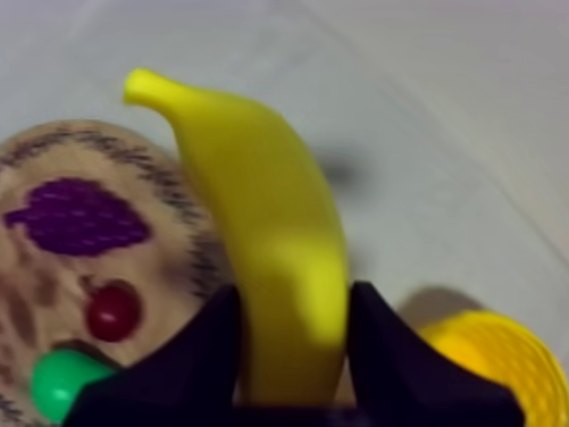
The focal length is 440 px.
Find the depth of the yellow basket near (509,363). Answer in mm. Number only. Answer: 348
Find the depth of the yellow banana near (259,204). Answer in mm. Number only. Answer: 124
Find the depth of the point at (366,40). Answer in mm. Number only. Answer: 428
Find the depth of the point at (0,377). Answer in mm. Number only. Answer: 328
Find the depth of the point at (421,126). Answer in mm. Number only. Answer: 421
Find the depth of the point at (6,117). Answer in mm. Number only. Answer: 371
